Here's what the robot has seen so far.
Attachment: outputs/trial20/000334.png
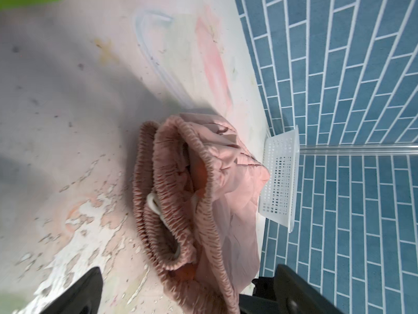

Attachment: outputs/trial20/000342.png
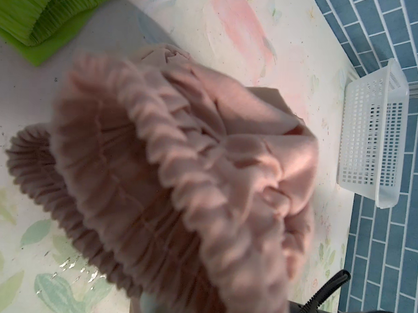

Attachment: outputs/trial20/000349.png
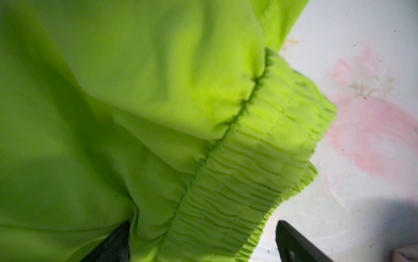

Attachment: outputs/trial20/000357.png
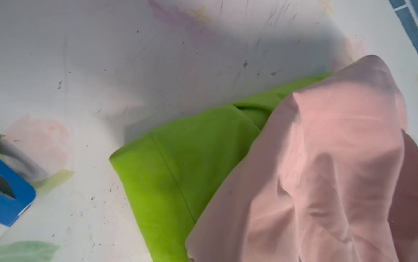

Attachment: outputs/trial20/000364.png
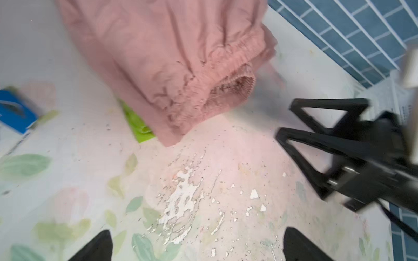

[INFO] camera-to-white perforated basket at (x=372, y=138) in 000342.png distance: 57.4 cm
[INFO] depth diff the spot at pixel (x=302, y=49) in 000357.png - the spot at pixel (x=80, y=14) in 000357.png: 9.0 cm
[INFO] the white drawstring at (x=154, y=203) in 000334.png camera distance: 14.7 cm
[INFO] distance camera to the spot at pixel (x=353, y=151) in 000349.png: 14.9 cm
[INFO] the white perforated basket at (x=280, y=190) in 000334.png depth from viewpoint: 62.5 cm
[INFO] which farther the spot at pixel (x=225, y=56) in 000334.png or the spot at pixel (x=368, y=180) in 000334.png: the spot at pixel (x=368, y=180) in 000334.png
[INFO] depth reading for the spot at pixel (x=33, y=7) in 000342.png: 16.4 cm
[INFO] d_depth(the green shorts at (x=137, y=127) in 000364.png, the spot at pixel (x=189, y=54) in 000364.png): 3.9 cm
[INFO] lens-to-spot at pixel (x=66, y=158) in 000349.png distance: 9.0 cm
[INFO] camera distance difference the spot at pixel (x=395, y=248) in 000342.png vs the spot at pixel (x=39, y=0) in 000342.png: 55.9 cm
